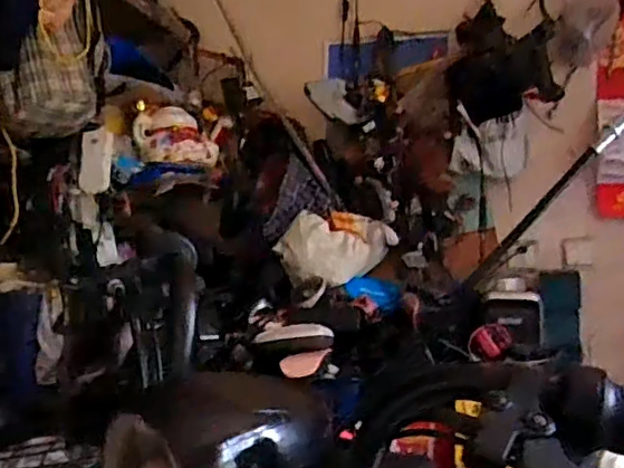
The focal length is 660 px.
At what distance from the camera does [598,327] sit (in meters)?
1.873

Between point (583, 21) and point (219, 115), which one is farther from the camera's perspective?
point (219, 115)

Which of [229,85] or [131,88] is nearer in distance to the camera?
[131,88]

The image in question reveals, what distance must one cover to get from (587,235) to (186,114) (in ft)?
4.161

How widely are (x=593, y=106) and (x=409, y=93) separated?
54.3 centimetres

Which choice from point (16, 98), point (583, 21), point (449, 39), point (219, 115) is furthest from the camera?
point (219, 115)

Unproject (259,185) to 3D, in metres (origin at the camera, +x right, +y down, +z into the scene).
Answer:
(-0.159, -0.146, 2.010)

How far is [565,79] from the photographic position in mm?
1797

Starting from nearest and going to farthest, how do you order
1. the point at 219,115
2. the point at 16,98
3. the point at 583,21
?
the point at 16,98 → the point at 583,21 → the point at 219,115

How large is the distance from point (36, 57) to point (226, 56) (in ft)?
2.532

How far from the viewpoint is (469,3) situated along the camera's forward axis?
1975mm

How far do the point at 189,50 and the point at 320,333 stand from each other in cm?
118.0

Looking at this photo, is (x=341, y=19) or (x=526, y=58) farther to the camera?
(x=341, y=19)

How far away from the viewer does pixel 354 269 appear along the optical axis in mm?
1776

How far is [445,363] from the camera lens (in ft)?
5.015

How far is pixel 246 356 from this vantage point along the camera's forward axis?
154.6 centimetres

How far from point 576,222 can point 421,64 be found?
2.197ft

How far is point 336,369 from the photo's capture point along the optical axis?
5.132 ft

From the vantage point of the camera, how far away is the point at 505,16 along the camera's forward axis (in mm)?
1840

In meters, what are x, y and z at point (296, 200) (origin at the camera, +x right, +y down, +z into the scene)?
(-0.045, -0.098, 1.930)

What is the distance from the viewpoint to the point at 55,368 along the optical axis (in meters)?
1.717

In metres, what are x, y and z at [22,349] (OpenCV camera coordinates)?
(-0.752, 0.300, 1.736)

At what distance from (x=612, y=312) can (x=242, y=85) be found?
4.342ft
